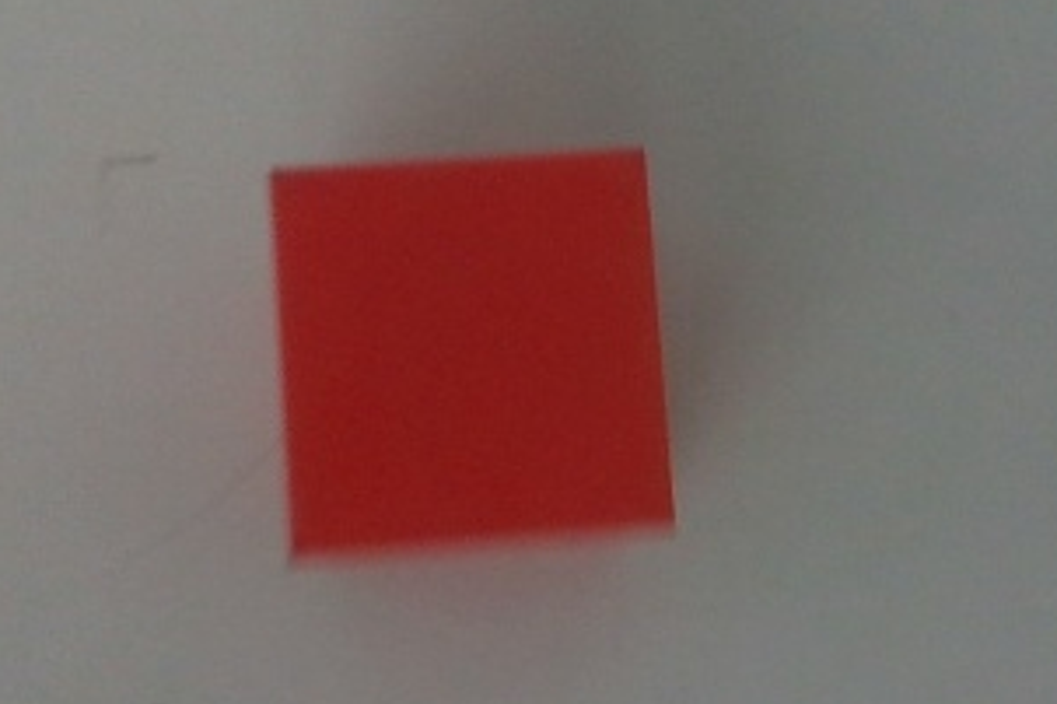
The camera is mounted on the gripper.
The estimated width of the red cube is 48 mm.
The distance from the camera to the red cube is 204 mm.
